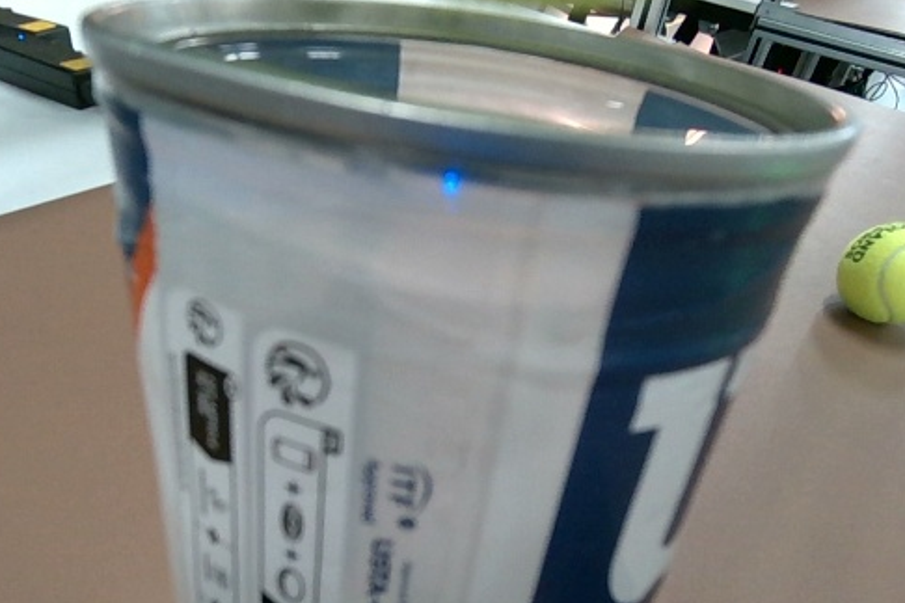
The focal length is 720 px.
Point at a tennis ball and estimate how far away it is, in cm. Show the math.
Location: (898, 267)
Edge pixels: (895, 224), (895, 322)
Span in the image = 322 - 224 = 98 px
Actual span: about 6.6 cm
Distance from the camera = focal length * actual span / span in the image = 720 * 6.6 / 98 = 48.5 cm
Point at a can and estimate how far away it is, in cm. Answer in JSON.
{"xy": [460, 254], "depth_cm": 6.2}
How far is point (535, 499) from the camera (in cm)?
7.4
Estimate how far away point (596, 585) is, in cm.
8.2
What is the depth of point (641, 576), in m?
0.085
